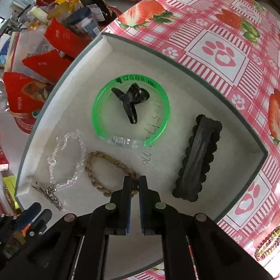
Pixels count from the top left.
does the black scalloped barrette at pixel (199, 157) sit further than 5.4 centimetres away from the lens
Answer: Yes.
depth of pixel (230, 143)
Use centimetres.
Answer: 11.1 centimetres.
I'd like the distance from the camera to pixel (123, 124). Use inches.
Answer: Estimated at 5.2 inches.
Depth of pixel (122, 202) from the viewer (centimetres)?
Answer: I'd estimate 9.1 centimetres.
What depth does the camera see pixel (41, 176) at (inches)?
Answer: About 6.3 inches.
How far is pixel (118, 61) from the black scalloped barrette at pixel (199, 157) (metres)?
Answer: Straight line: 0.137 metres.
